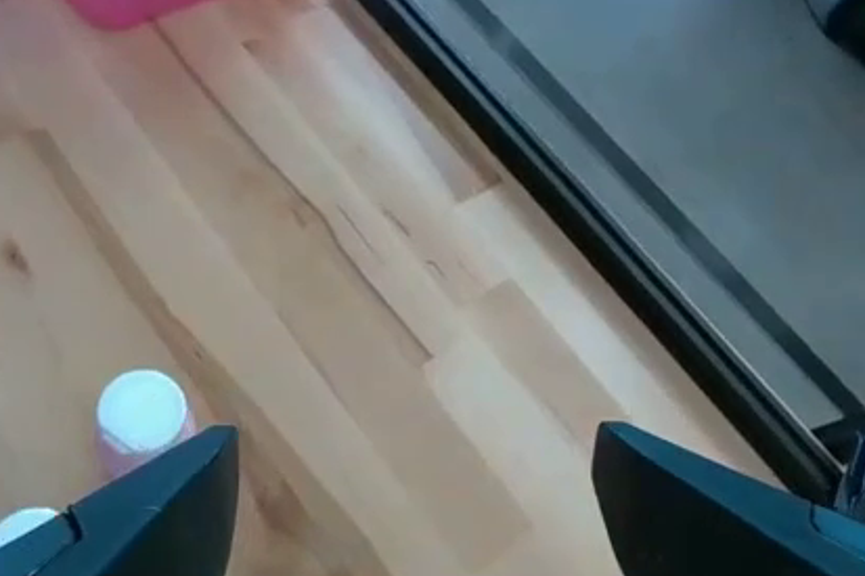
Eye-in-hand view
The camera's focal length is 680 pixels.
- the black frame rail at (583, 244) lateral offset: Right by 4.6 inches
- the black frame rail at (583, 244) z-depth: 16.2 inches
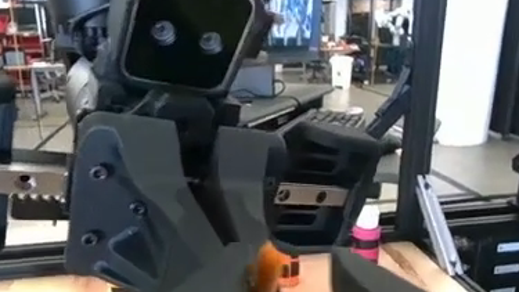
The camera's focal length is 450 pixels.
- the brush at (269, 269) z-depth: 4.7 inches
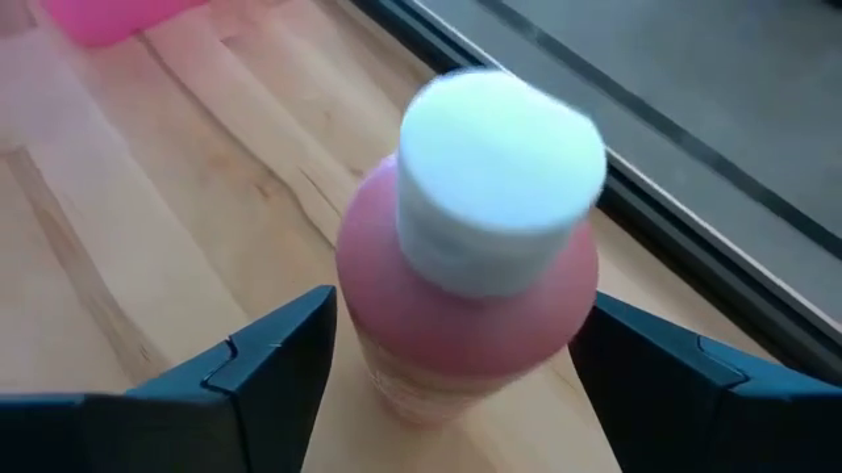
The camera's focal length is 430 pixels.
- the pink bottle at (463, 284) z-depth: 2.5 inches
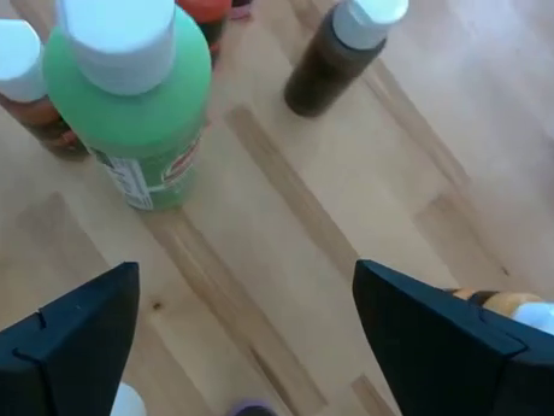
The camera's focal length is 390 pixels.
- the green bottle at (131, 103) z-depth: 4.3 inches
